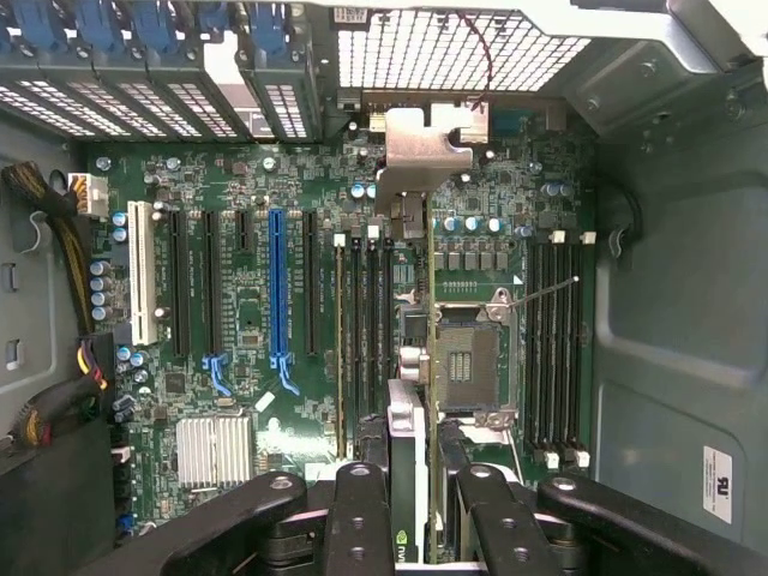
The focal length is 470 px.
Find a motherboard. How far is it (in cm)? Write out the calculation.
Pixel: (255, 294)
Endpoints: (115, 338), (591, 307)
Size in pixels = √((591 - 115)² + (338 - 307)²) = 477 px
True size ≈ 30.7 cm
Depth = focal length · true size / size in pixels = 470 · 30.7 / 477 = 30.2 cm
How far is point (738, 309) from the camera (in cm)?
20.0
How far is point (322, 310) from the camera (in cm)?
30.0
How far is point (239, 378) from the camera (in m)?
0.300
